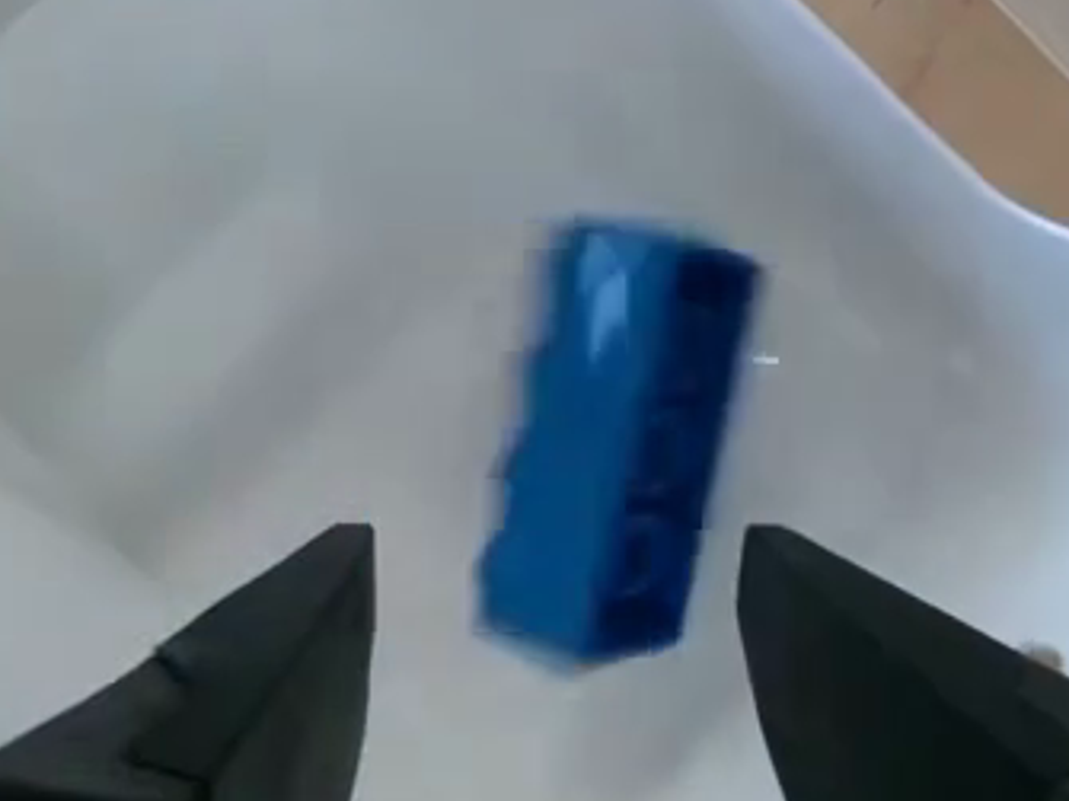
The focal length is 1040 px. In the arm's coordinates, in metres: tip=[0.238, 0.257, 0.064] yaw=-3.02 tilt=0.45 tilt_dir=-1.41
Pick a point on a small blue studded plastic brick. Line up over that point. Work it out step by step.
Small blue studded plastic brick: pixel (633, 368)
Spot straight below the gripper: (547, 550)
Offset right in the picture ≈ 0.012 m
Offset up in the picture ≈ 0.029 m
Picture right, in the arm's axes = (cos(yaw), sin(yaw)) = (cos(-3.02), sin(-3.02)) = (-0.993, -0.121)
Picture up, in the arm's axes = (-sin(yaw), cos(yaw)) = (0.121, -0.993)
Move = offset right · picture right + offset up · picture up = 0.012 · (-0.993, -0.121) + 0.029 · (0.121, -0.993) = (-0.008, -0.030) m
Goal = tip + move = (0.238, 0.257) + (-0.008, -0.030) = (0.230, 0.227) m
Length of the move = √((-0.008)² + (-0.030)²) = 0.031 m
Lined up before the move (within 0.02 m)? 0.031 ≥ 0.02, so no
